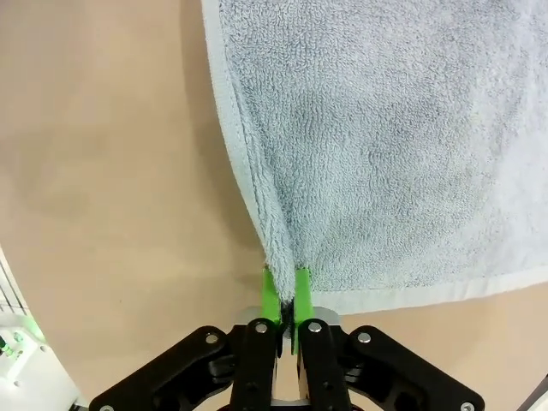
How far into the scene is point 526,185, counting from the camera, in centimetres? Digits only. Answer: 12.9
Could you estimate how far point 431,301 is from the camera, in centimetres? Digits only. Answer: 16.0
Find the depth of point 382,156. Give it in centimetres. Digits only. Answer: 12.4
